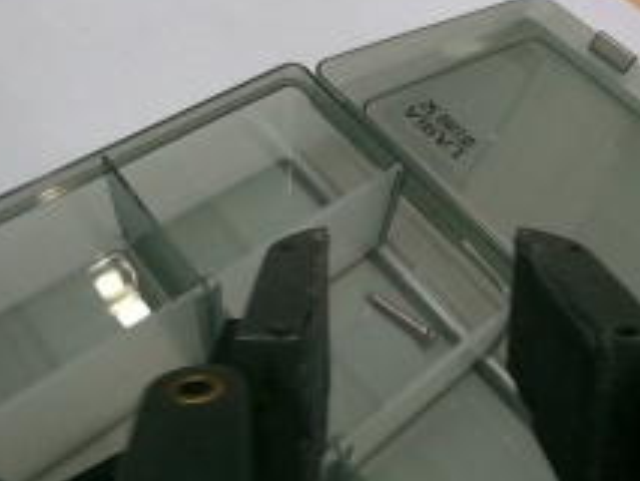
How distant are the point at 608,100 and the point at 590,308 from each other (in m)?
0.201

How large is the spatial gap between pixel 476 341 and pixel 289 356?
84mm

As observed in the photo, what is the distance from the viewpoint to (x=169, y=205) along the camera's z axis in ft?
0.669

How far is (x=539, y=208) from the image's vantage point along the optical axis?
0.724 ft

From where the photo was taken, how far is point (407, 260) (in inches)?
8.15

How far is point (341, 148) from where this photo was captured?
0.202m

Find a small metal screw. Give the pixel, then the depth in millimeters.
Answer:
[401, 317], 197 millimeters

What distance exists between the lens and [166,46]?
25.5cm

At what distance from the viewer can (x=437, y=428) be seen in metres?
0.178

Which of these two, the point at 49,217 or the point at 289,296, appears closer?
the point at 289,296

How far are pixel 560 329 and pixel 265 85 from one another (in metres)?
0.134

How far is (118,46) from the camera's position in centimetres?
25.2

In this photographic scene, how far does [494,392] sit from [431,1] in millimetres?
179

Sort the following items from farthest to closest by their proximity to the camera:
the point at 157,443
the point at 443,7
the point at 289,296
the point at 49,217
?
the point at 443,7, the point at 49,217, the point at 289,296, the point at 157,443

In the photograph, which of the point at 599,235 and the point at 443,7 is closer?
the point at 599,235

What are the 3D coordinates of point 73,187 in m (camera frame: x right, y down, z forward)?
(-0.063, -0.013, 0.173)

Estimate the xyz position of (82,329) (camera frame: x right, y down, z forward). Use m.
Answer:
(-0.066, 0.025, 0.188)

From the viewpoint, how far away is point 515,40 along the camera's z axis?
260mm
